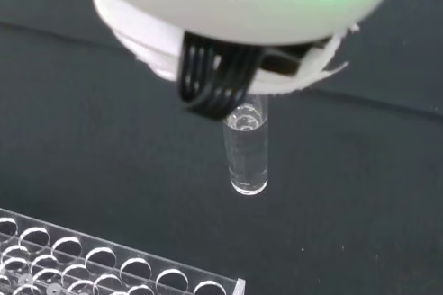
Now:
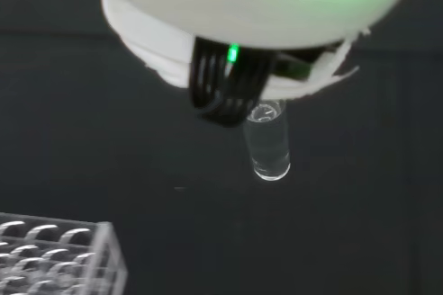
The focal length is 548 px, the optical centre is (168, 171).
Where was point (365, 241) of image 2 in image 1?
out of view
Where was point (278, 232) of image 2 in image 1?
out of view
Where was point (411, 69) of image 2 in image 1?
out of view
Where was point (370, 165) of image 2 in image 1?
out of view
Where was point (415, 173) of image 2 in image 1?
out of view
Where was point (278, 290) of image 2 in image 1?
out of view
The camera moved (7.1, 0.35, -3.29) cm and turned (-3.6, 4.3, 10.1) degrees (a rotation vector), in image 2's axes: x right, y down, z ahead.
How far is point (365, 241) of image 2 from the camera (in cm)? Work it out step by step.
In image 1: out of view, so can't triangulate
Depth ~ 42.5 cm
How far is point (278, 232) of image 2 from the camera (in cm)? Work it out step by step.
In image 1: out of view, so can't triangulate
Depth ~ 43.6 cm
